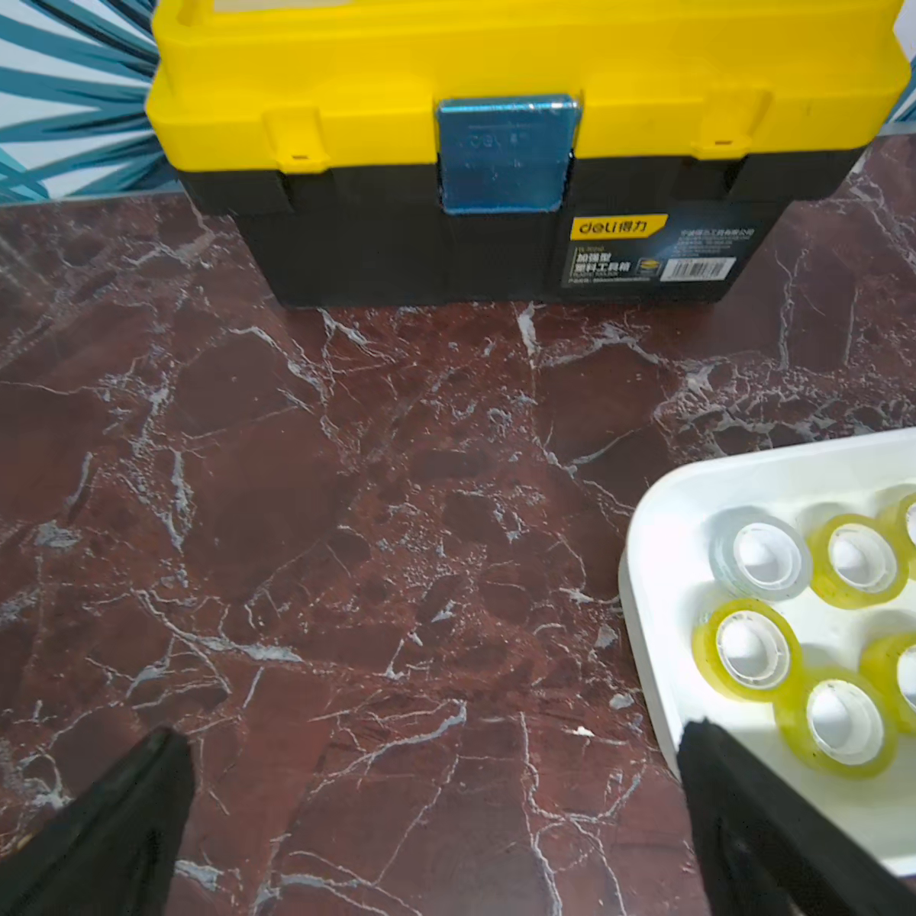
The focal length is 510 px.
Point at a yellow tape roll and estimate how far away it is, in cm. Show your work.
Pixel: (747, 650)
Edges: (713, 686), (782, 617)
Span in the image = √((782 − 713)² + (686 − 617)²) = 98 px
True span ≈ 5.3 cm
Distance = focal length × true span / span in the image = 510 × 5.3 / 98 = 27.6 cm
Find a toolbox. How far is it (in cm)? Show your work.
Pixel: (431, 150)
Edges: (166, 153), (860, 153)
Span in the image = 860 − 166 = 694 px
True span ≈ 34.1 cm
Distance = focal length × true span / span in the image = 510 × 34.1 / 694 = 25.1 cm
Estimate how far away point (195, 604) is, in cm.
31.6
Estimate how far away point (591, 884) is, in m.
0.252
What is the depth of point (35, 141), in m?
0.440
